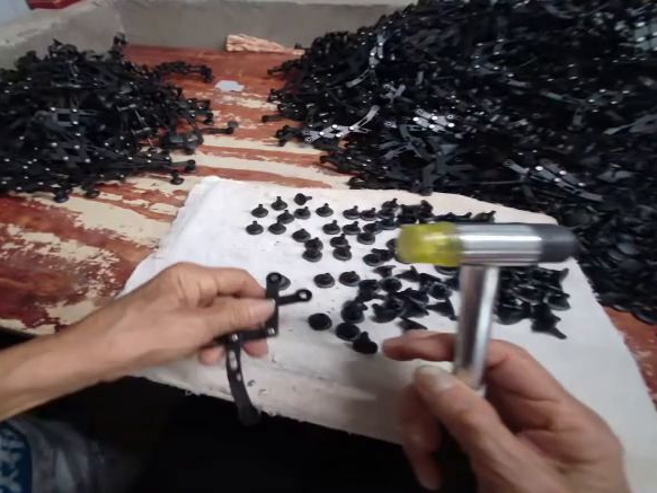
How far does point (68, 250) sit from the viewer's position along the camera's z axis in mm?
287

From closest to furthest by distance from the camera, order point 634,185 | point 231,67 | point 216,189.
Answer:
1. point 216,189
2. point 634,185
3. point 231,67

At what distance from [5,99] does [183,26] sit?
51.3 cm

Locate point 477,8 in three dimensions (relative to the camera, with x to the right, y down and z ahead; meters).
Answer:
(0.206, -0.448, 0.524)

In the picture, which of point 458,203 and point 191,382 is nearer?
point 191,382

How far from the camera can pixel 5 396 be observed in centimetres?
13.7

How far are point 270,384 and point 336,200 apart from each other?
8.82 inches

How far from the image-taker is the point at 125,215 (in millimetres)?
328

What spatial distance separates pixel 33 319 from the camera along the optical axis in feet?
0.790

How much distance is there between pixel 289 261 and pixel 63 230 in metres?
0.234

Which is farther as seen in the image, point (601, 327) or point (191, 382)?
point (601, 327)

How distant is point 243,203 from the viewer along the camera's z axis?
1.123 ft

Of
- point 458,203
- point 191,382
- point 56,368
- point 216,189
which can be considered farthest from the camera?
point 458,203

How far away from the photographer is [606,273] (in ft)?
1.244

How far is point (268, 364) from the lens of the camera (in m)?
0.253

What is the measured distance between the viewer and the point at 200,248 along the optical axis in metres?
0.300

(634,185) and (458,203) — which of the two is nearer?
(458,203)

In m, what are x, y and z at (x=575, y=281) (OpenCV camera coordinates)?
(0.182, 0.032, 0.348)

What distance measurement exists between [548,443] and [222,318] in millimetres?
147

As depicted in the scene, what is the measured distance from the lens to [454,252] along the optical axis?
16.6 centimetres

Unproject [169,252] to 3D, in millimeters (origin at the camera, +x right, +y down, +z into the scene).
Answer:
(-140, 9, 292)

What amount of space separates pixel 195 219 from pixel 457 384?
0.249 meters

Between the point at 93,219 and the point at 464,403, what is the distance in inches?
13.48
